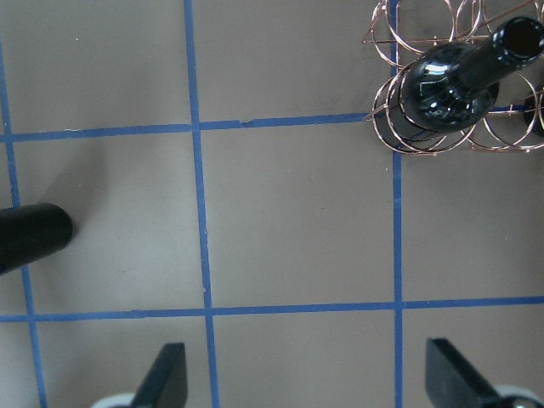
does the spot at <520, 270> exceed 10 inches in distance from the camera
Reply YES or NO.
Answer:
YES
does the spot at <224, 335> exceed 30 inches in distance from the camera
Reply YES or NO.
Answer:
NO
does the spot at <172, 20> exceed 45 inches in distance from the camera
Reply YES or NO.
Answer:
NO
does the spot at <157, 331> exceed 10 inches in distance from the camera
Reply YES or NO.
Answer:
YES
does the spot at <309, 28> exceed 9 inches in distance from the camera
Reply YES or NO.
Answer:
YES
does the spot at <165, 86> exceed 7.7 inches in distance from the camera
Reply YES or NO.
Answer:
YES
